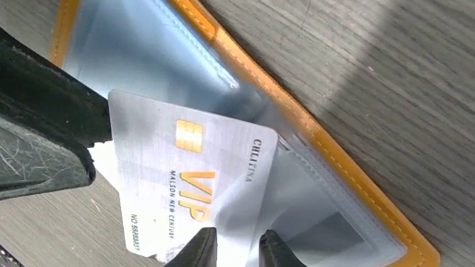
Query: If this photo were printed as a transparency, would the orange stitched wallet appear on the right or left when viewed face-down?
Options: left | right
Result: right
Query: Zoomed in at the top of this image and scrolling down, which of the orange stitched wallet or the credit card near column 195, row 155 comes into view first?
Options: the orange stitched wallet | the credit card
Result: the orange stitched wallet
